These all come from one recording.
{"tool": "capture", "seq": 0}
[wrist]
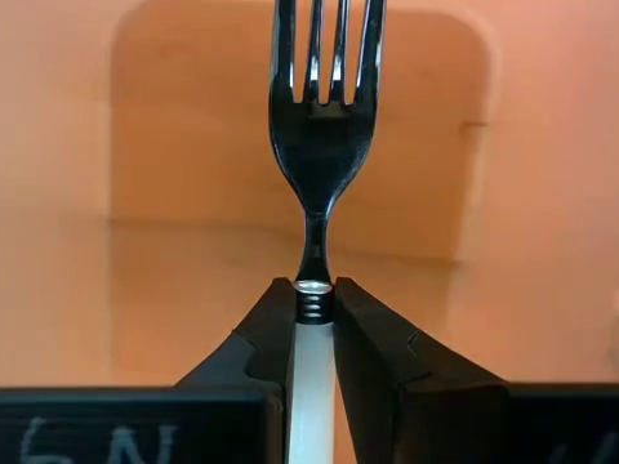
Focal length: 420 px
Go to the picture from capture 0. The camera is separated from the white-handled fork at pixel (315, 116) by 10.2 cm.
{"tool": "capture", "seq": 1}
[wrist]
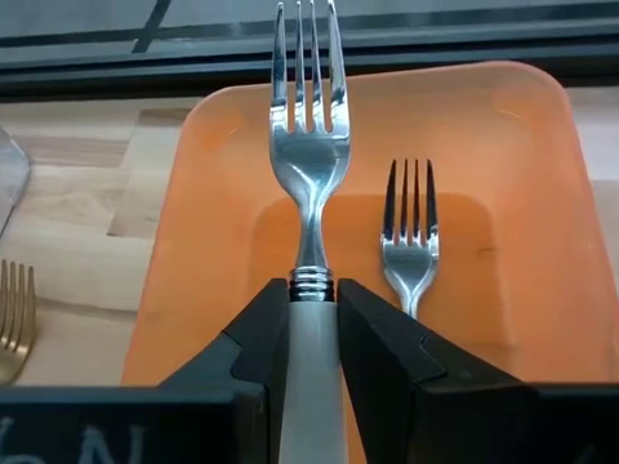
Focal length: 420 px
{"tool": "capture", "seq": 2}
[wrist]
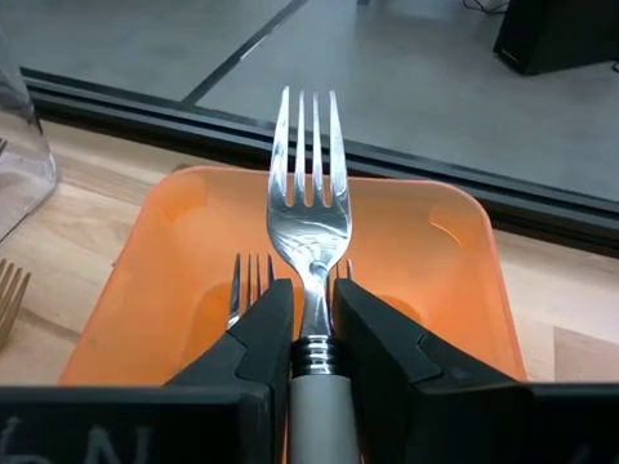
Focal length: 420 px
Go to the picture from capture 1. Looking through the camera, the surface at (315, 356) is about 9.7 cm away.
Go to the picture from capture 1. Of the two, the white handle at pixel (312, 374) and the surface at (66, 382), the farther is the surface at (66, 382).
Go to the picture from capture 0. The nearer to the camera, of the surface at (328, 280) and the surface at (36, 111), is the surface at (328, 280).
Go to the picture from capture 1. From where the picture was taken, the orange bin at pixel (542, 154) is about 13.7 cm away.
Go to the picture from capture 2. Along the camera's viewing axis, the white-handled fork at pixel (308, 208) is 11.7 cm out.
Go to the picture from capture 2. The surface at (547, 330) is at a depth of 19.9 cm.
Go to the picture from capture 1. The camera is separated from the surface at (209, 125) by 15.9 cm.
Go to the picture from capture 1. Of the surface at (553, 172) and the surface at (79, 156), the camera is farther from the surface at (79, 156).
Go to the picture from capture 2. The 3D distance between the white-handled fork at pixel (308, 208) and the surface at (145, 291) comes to 7.8 cm.
